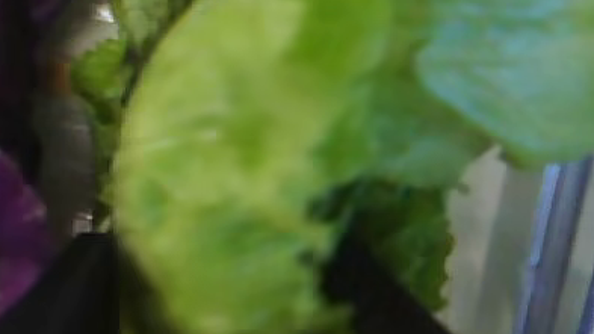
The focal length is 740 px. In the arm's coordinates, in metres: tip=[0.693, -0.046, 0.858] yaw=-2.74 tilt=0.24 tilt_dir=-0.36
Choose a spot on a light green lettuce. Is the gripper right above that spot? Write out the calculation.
Light green lettuce: pixel (247, 233)
Spot straight below the gripper: (219, 293)
Gap right in the picture: about 0.009 m
Gap up in the picture: about 0.023 m
Picture right, in the arm's axes = (cos(yaw), sin(yaw)) = (cos(-2.74), sin(-2.74)) = (-0.920, -0.391)
Picture up, in the arm's axes = (-sin(yaw), cos(yaw)) = (0.391, -0.920)
Move = gap right * picture right + gap up * picture up = 0.009 * (-0.920, -0.391) + 0.023 * (0.391, -0.920) = (0.001, -0.025) m
Goal = tip + move = (0.693, -0.046) + (0.001, -0.025) = (0.694, -0.071) m
Distance to move = sqrt(0.001^2 + (-0.025)^2) = 0.025 m
Lined up (within 0.02 m)? 0.025 >= 0.02, so no
